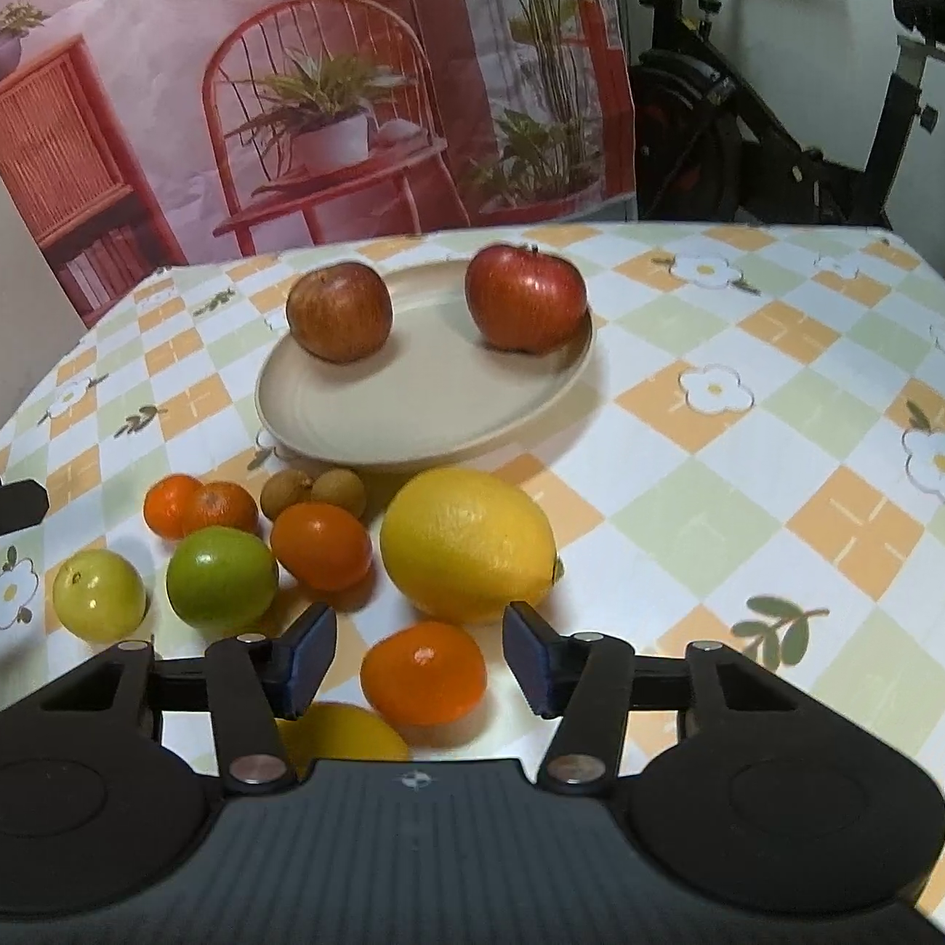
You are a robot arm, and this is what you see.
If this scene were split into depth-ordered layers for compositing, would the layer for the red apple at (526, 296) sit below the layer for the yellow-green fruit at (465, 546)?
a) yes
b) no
a

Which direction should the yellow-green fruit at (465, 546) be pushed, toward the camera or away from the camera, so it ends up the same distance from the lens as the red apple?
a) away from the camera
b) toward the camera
a

